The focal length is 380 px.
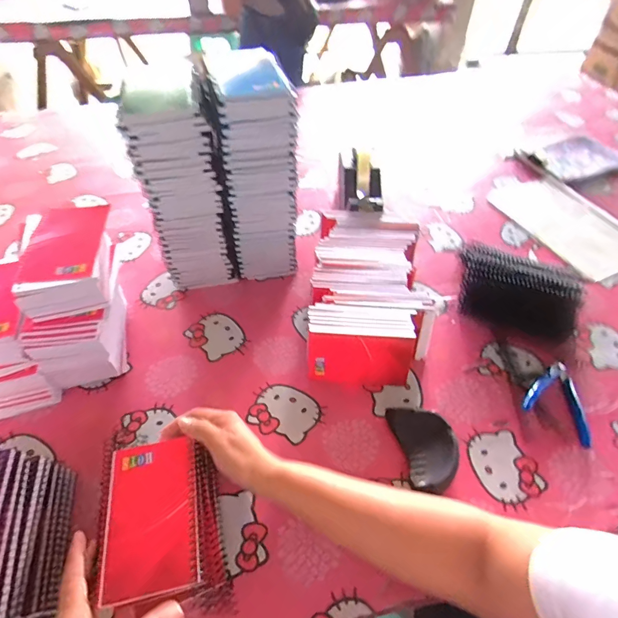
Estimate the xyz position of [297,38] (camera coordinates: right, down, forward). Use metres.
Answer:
(-0.048, -1.145, 1.587)

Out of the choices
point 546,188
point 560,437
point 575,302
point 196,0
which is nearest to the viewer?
point 560,437

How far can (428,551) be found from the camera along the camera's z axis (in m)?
0.332

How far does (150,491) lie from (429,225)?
62.8cm

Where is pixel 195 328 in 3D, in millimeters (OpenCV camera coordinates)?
(-170, 29, 561)

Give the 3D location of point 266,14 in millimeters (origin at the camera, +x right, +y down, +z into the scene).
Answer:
(-172, -1191, 1519)

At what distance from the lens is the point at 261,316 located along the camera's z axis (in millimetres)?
580

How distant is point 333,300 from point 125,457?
0.298 m

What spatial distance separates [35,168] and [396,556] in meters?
1.000

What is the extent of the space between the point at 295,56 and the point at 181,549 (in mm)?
1925

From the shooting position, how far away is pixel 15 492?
34.7cm

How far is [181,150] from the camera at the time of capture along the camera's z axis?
0.442 m

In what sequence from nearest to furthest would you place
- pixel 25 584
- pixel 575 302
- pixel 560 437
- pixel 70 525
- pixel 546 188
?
pixel 25 584
pixel 70 525
pixel 560 437
pixel 575 302
pixel 546 188

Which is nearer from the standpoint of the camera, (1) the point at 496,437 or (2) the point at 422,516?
(2) the point at 422,516

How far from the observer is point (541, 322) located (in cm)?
54.0

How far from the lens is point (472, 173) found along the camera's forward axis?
0.969m

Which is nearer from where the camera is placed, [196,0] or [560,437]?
[560,437]

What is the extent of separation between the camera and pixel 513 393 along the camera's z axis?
0.497 meters

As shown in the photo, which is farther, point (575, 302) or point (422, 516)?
point (575, 302)

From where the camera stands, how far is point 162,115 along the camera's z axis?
41.0 cm

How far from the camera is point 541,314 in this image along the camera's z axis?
21.22 inches

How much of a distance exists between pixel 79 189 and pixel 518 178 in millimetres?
947

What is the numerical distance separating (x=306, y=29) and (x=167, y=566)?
185.6cm
